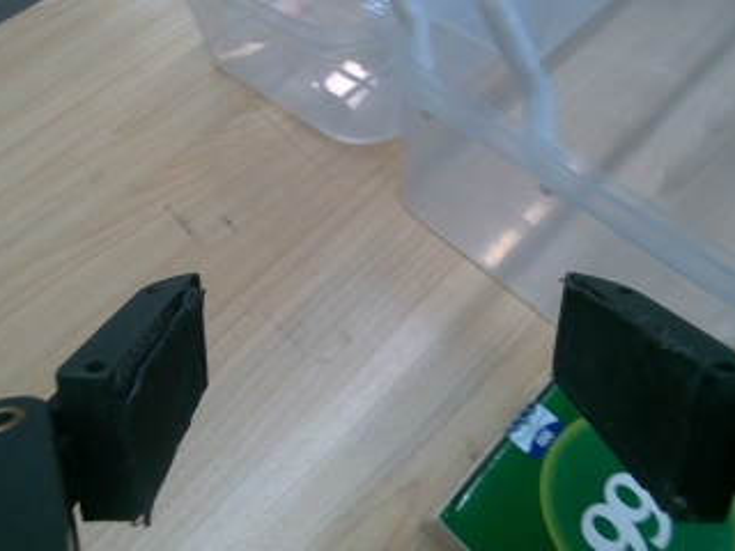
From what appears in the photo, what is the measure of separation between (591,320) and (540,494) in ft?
0.262

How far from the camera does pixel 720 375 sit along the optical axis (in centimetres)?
6.8

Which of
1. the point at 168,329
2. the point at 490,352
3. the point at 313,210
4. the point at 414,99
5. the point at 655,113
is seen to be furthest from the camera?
the point at 655,113

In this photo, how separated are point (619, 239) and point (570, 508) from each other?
0.342 ft

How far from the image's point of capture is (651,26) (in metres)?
0.356

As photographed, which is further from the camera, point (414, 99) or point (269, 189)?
point (269, 189)

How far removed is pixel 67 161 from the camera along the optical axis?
315mm

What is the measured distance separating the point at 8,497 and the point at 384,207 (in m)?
0.256

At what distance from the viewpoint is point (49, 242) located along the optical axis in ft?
0.939

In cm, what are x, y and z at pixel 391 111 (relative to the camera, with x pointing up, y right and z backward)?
(9.6, 1.3, -29.3)

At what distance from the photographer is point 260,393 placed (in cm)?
24.3

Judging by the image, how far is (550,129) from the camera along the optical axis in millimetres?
186

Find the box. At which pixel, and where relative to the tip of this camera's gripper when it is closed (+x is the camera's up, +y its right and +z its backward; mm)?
[543, 494], offset (-56, 50, -35)

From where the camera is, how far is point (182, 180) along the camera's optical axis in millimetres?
306

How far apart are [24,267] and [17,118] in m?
0.132

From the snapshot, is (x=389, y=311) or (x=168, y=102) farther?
(x=168, y=102)

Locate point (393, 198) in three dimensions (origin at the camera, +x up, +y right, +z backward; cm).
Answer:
(4.5, 1.5, -29.6)

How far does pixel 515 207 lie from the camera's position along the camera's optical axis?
0.729 ft
